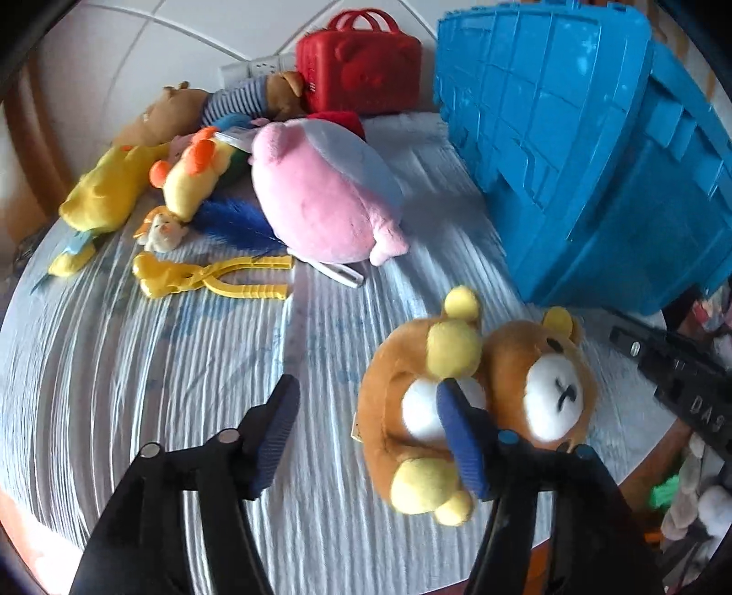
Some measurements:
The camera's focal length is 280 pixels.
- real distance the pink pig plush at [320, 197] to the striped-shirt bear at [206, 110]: 510 millimeters.
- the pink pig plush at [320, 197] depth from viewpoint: 204 millimeters.
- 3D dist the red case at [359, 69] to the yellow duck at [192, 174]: 418 millimeters.
